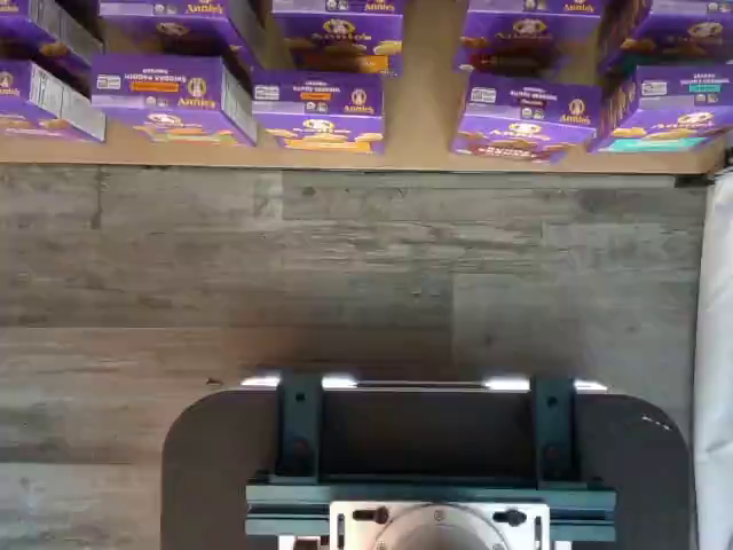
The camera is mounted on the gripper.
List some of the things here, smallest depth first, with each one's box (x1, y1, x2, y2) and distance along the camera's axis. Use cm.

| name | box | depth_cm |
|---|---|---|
| purple cracker box | [589, 64, 733, 152] | 72.0 |
| purple cracker box | [452, 72, 601, 163] | 72.0 |
| purple cracker box | [253, 71, 385, 152] | 72.3 |
| purple cracker box | [92, 54, 257, 146] | 72.4 |
| purple cracker box | [0, 60, 105, 142] | 74.0 |
| purple cracker box | [0, 0, 102, 91] | 76.4 |
| purple cracker box | [599, 0, 733, 72] | 77.9 |
| purple cracker box | [273, 0, 404, 76] | 78.1 |
| purple cracker box | [455, 0, 606, 74] | 78.7 |
| wooden shelf | [0, 0, 723, 174] | 91.8 |

